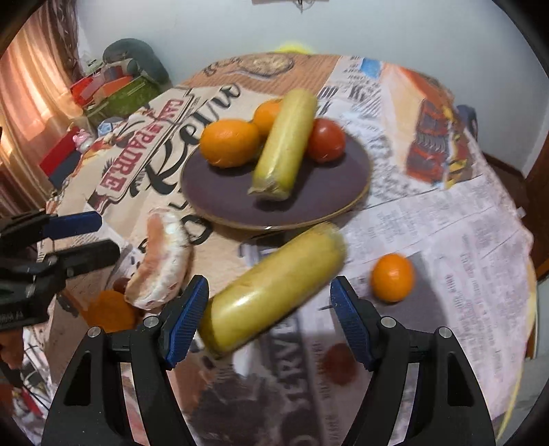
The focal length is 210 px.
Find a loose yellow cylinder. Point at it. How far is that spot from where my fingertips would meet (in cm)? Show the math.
Where the fingertips would meet: pixel (269, 285), depth ≈ 12.9 cm
Loose yellow cylinder: pixel (275, 288), depth ≈ 11.7 cm
Forward = object depth - fingertip depth = 11.7 - 12.9 = -1.2 cm
Right of the fingertips ≈ 0.3 cm
Down from the fingertips ≈ -0.2 cm
Straight-line distance = √(forward² + right² + down²) = √((-1.2)² + 0.3² + (-0.2)²) = 1.3 cm
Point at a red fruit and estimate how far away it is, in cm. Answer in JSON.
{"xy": [326, 139], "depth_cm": 18.3}
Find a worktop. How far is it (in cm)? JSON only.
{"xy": [446, 213], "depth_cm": 15.3}
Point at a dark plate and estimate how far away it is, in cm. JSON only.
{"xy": [223, 192], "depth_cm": 19.7}
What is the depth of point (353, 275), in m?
0.145
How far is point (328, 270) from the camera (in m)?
0.127
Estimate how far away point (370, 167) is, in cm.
17.9
